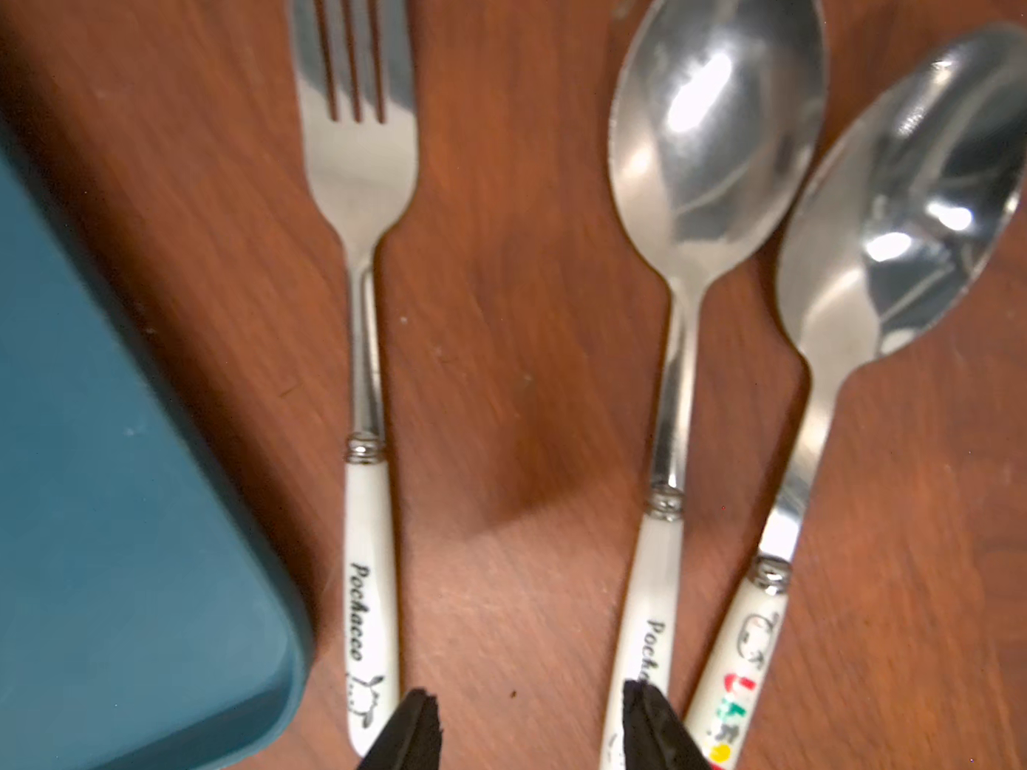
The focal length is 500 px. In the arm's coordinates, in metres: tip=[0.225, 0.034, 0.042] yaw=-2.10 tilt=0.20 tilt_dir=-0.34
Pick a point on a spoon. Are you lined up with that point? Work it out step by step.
Spoon: at (907, 205)
Spot straight below the gripper: (549, 617)
Error right in the picture ~ 0.062 m
Error up in the picture ~ 0.087 m
Picture right, in the arm's axes = (cos(yaw), sin(yaw)) = (cos(-2.10), sin(-2.10)) = (-0.505, -0.863)
Picture up, in the arm's axes = (-sin(yaw), cos(yaw)) = (0.863, -0.505)
Move = error right * picture right + error up * picture up = 0.062 * (-0.505, -0.863) + 0.087 * (0.863, -0.505) = (0.044, -0.097) m
Target = tip + move = (0.225, 0.034) + (0.044, -0.097) = (0.269, -0.063) m
Length of the move = sqrt(0.044**2 + (-0.097)**2) = 0.107 m
Lined up (within 0.02 m)? 0.107 >= 0.02, so no
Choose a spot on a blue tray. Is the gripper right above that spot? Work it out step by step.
Blue tray: at (80, 629)
Spot straight below the gripper: (549, 617)
Error right in the picture ~ -0.124 m
Error up in the picture ~ -0.008 m
Picture right, in the arm's axes = (cos(yaw), sin(yaw)) = (cos(-2.10), sin(-2.10)) = (-0.505, -0.863)
Picture up, in the arm's axes = (-sin(yaw), cos(yaw)) = (0.863, -0.505)
Move = error right * picture right + error up * picture up = -0.124 * (-0.505, -0.863) + (-0.008) * (0.863, -0.505) = (0.056, 0.111) m
Target = tip + move = (0.225, 0.034) + (0.056, 0.111) = (0.281, 0.145) m
Length of the move = sqrt(0.056**2 + 0.111**2) = 0.124 m
Lined up (within 0.02 m)? 0.124 >= 0.02, so no
